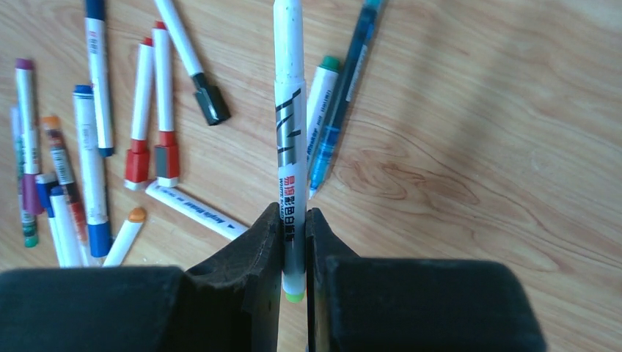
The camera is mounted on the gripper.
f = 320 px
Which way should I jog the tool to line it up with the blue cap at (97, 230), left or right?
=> left
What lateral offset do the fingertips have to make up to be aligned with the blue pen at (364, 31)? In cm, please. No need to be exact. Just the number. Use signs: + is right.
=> 3
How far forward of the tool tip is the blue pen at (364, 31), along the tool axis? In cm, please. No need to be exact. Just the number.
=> 8
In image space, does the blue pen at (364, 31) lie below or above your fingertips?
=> above
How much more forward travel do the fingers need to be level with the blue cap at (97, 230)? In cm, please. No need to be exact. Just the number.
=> 5
